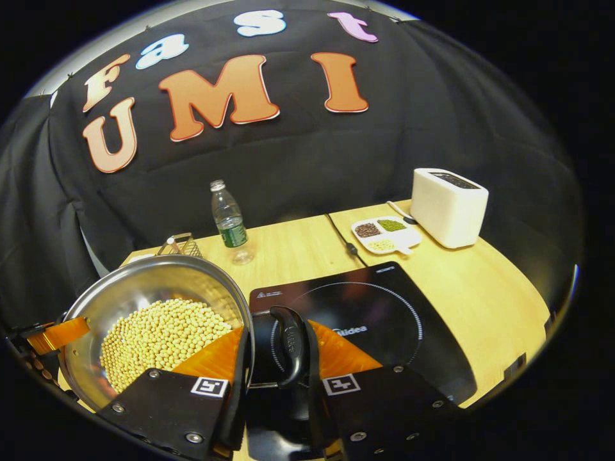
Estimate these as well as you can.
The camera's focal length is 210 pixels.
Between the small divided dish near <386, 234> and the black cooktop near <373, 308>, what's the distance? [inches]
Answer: My estimate is 11.2 inches.
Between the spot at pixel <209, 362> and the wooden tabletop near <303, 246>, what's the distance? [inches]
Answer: My estimate is 17.6 inches.
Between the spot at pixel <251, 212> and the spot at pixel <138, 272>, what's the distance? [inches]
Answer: My estimate is 19.4 inches.
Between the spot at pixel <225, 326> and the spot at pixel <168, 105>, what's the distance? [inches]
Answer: My estimate is 28.2 inches.
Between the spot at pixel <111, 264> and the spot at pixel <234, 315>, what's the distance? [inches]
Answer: My estimate is 31.4 inches.
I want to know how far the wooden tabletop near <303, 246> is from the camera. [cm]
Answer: Approximately 52.3 centimetres.
